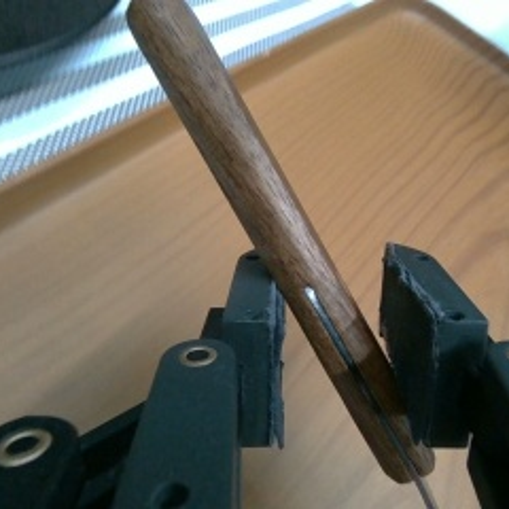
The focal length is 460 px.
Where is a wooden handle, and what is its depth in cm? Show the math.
Pixel: (172, 39)
Opposite edges: (258, 249), (308, 221)
Span in pixels = √((308 - 258)² + (249 - 221)²) = 57 px
True span ≈ 1.0 cm
Depth = focal length · true span / span in pixels = 460 · 1.0 / 57 = 8.1 cm
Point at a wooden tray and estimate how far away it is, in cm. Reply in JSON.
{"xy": [20, 310], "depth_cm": 12.2}
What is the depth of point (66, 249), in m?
0.137
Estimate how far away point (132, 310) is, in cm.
13.3
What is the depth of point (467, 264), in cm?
19.8
